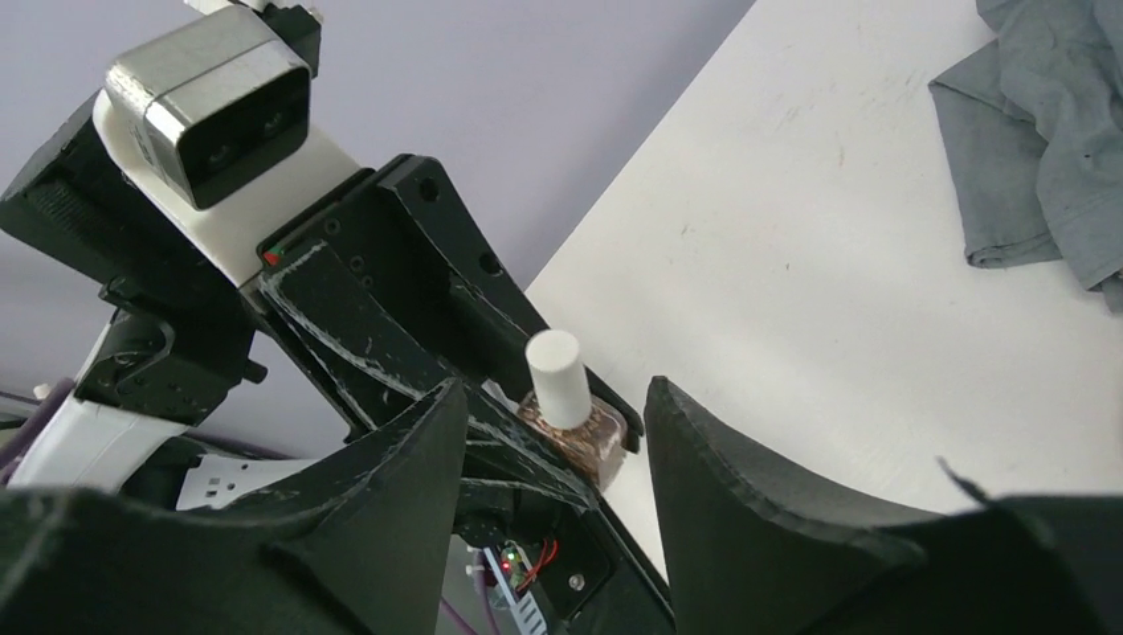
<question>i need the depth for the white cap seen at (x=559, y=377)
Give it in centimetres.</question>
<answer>15.8 cm.</answer>
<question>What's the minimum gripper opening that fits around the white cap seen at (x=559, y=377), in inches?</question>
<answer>0.6 in.</answer>
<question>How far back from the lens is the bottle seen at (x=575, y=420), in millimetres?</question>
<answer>175 mm.</answer>
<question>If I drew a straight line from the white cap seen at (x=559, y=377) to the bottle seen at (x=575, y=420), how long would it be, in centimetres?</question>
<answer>2.3 cm.</answer>
